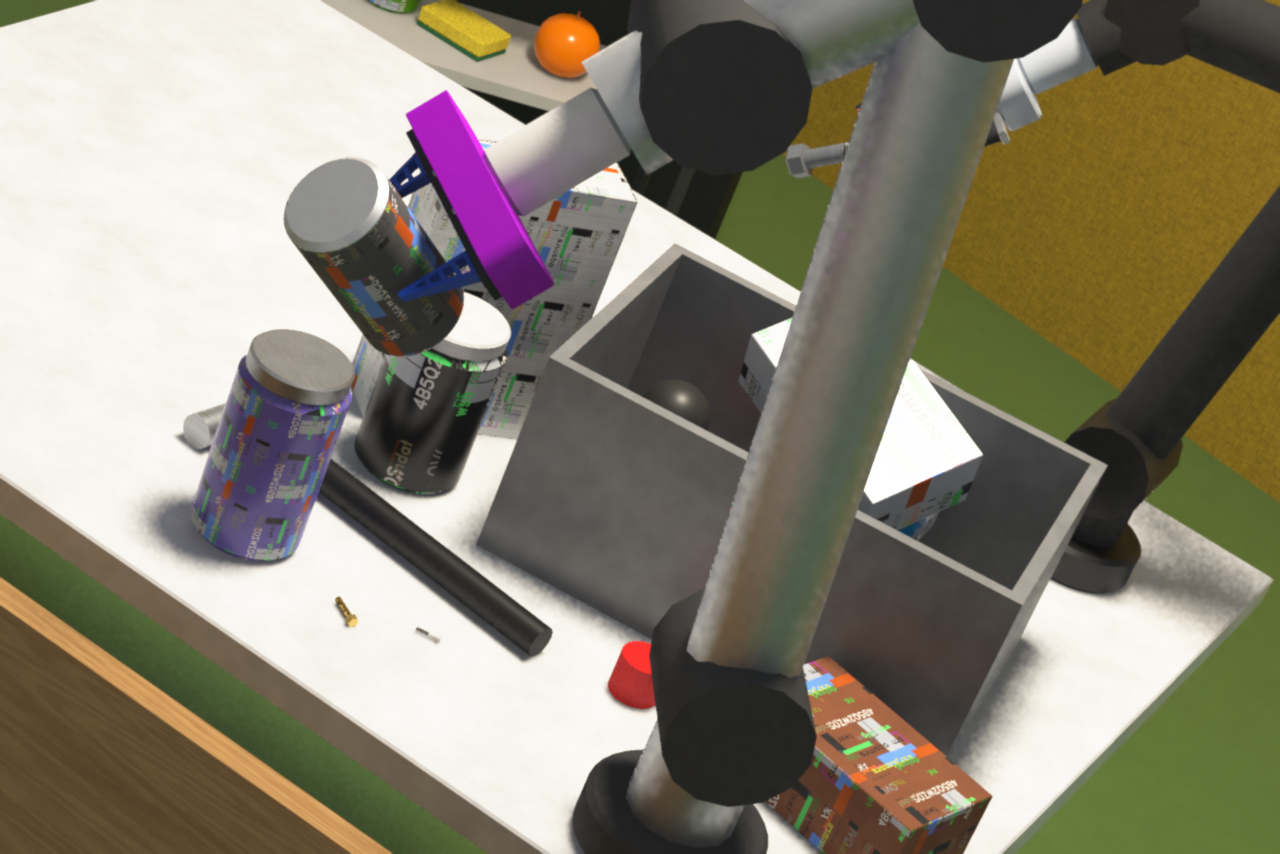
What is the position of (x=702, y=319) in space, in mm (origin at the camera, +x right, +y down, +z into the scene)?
(49, -85, 2504)

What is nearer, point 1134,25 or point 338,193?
point 338,193

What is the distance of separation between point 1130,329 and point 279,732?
6.450 feet

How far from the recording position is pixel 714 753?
2018 mm

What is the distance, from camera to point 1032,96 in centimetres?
257.5

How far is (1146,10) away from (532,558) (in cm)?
67.1

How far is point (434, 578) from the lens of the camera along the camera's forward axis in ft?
7.50

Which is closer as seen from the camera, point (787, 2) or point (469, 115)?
point (787, 2)

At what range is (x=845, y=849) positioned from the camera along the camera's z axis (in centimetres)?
216.9

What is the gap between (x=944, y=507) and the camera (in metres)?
2.34

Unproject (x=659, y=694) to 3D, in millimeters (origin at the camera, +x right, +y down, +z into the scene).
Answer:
(13, 172, 2046)

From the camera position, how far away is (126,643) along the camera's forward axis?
3.66m

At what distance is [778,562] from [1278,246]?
67.6cm

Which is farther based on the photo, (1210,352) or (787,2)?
(1210,352)

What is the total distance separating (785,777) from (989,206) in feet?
10.73

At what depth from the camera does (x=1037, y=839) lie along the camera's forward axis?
3.97 m

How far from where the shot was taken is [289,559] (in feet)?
7.41

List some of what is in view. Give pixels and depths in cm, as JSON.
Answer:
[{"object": "jar", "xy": [434, 404], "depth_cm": 234.1}, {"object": "bolt", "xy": [347, 613], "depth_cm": 221.8}]
